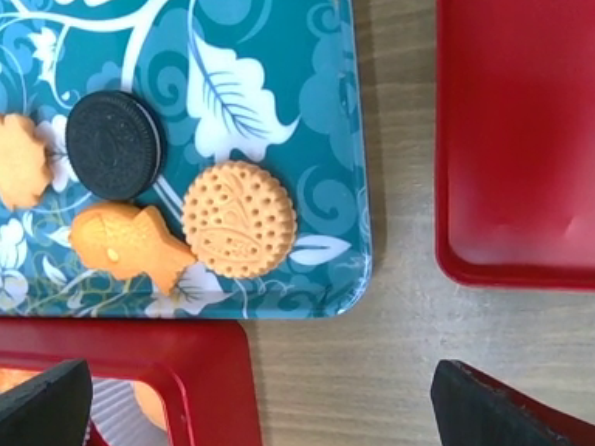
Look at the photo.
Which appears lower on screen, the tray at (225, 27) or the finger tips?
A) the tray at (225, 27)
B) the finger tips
B
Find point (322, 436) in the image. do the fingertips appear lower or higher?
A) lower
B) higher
B
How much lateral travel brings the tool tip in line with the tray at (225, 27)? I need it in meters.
Left 0.012 m
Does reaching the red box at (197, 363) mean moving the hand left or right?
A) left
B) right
A
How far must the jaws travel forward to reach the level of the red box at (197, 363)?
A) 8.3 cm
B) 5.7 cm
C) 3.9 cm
B
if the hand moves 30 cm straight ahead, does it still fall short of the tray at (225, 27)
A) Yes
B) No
B
